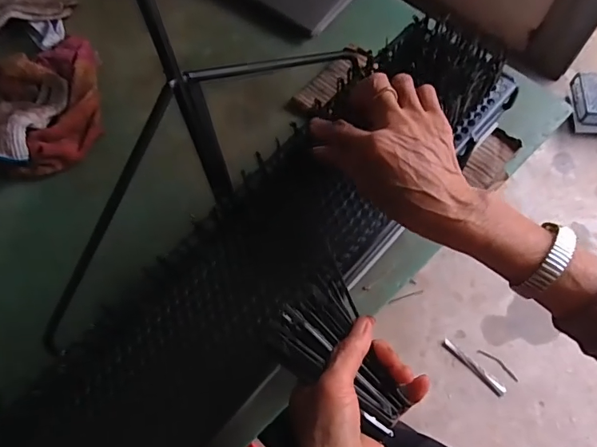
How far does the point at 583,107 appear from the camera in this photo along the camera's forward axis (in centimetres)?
129.9

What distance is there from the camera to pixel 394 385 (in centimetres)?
32.4

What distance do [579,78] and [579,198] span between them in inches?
14.48

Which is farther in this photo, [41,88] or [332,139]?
[41,88]

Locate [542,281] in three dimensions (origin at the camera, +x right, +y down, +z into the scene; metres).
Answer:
(0.177, 0.043, 0.329)

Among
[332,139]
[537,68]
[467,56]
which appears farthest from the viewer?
[537,68]

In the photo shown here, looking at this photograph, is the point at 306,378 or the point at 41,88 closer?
the point at 306,378

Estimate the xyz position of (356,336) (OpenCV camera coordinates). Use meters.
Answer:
(0.042, 0.083, 0.323)

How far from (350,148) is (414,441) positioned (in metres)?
0.332

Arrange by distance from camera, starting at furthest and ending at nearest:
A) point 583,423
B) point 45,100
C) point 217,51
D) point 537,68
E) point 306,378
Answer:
point 537,68
point 583,423
point 217,51
point 45,100
point 306,378

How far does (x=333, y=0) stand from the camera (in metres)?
0.715

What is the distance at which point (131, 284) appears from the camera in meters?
0.393

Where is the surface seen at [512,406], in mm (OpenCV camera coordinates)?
(489, 422, 1001)

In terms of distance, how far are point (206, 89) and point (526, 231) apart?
44.4cm

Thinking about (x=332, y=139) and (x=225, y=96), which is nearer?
(x=332, y=139)

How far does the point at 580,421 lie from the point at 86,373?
1.092 meters

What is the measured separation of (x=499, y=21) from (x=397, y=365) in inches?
54.89

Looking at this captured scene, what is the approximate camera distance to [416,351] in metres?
1.047

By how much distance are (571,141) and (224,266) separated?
1.240 metres

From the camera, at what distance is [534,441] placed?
3.199ft

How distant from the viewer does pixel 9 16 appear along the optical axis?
65.8 centimetres

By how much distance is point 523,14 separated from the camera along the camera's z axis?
1.355 m

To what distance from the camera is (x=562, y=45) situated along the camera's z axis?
133.2 centimetres
